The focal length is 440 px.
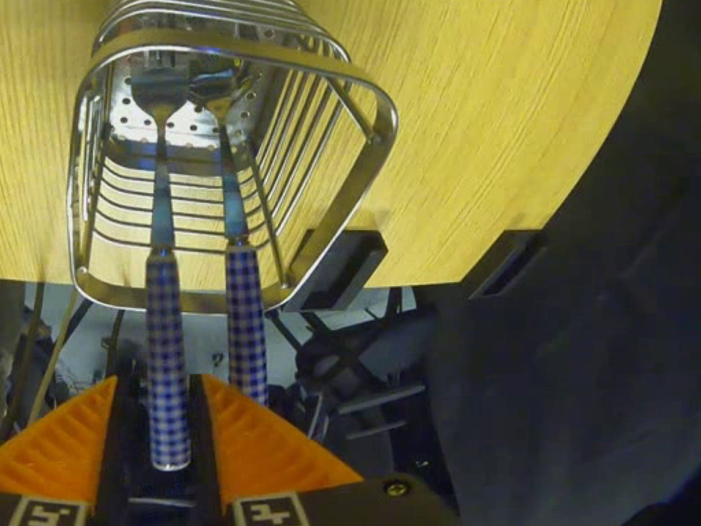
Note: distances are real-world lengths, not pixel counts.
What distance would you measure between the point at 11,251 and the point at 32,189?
0.064 meters

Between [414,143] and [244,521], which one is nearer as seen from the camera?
[244,521]

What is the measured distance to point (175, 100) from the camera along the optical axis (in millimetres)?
163

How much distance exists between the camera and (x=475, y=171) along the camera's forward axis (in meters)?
0.285

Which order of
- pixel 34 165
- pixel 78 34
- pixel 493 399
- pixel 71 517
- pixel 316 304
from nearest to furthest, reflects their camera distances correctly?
pixel 71 517, pixel 78 34, pixel 34 165, pixel 316 304, pixel 493 399

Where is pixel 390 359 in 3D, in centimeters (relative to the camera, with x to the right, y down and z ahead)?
(13.4, 31.3, 124.7)

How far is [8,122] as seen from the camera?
15.6 cm

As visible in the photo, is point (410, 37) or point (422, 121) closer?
point (410, 37)

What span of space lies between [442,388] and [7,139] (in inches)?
48.46

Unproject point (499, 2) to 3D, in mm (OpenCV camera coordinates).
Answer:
(96, -141, 184)

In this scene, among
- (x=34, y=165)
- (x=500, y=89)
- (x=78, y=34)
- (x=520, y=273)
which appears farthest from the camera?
(x=520, y=273)

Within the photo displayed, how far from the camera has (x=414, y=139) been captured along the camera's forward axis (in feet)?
0.801

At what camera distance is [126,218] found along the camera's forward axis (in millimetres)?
230

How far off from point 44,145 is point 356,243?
8.07 inches

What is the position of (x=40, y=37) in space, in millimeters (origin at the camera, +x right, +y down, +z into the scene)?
(-125, -112, 130)

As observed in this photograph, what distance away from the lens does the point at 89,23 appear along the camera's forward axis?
0.135m

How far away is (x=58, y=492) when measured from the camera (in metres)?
0.069

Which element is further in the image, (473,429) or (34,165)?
(473,429)

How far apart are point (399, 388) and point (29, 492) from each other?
1042 millimetres

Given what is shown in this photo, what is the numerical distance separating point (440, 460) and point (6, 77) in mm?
1451

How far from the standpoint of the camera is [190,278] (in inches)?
11.86

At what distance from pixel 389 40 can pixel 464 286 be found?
275 mm

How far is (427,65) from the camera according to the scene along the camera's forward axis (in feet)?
0.673
